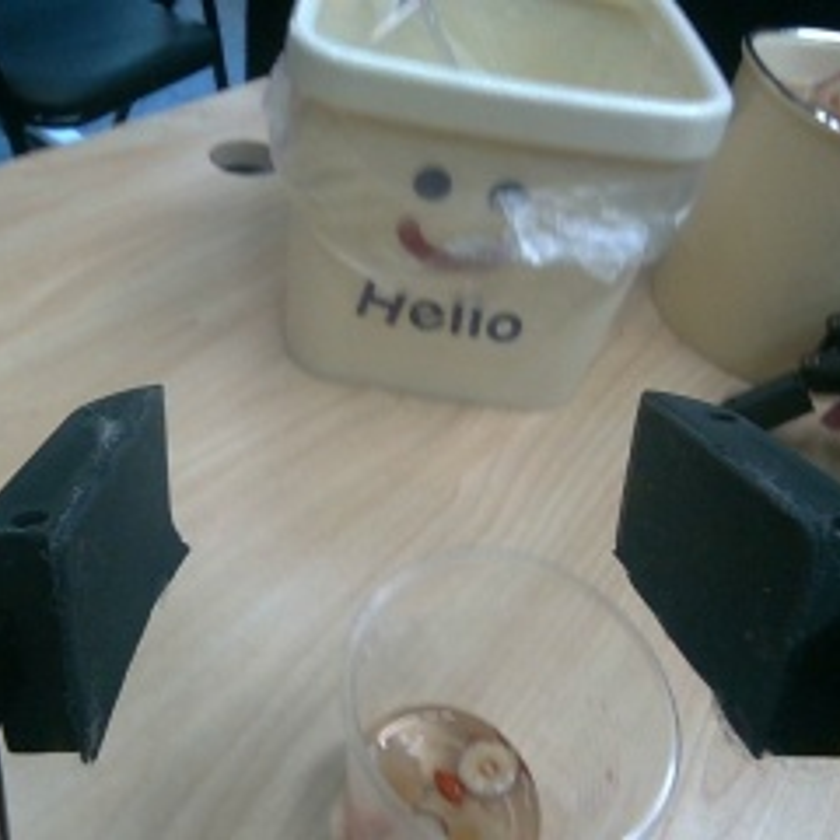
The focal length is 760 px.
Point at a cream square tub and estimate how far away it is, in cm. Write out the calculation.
Position in the image: (488, 194)
Edge pixels: (292, 204), (687, 204)
Apparent size = 687 - 292 = 395 px
Real size ≈ 14.5 cm
Distance = focal length · real size / apparent size = 760 · 14.5 / 395 = 27.9 cm
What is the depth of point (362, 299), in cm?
31.4
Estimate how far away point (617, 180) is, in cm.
26.1
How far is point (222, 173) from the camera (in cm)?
47.5
